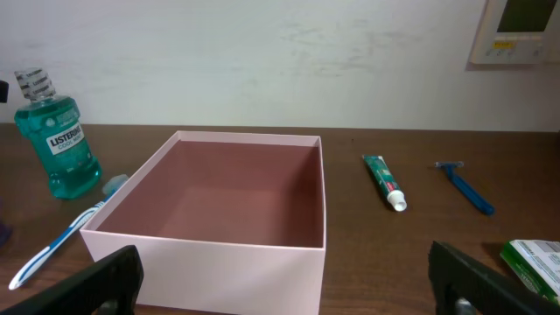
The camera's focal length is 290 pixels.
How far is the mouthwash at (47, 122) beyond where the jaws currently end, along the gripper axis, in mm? I'd say 271 mm.
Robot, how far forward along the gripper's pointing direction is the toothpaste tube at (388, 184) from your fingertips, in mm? Around 277 mm to go.
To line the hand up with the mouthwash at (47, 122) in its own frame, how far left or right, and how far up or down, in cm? The alignment correction needed for the mouthwash at (47, 122) in the tool frame is 29.6 cm to the left and 3.9 cm down.
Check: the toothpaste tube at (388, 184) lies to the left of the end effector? No.
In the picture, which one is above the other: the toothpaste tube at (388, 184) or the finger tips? In the picture, the toothpaste tube at (388, 184) is above the finger tips.
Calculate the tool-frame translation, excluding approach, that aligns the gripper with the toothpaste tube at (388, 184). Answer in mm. Move 154 mm to the right and 130 mm down.
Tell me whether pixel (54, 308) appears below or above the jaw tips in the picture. In the picture, pixel (54, 308) is below the jaw tips.
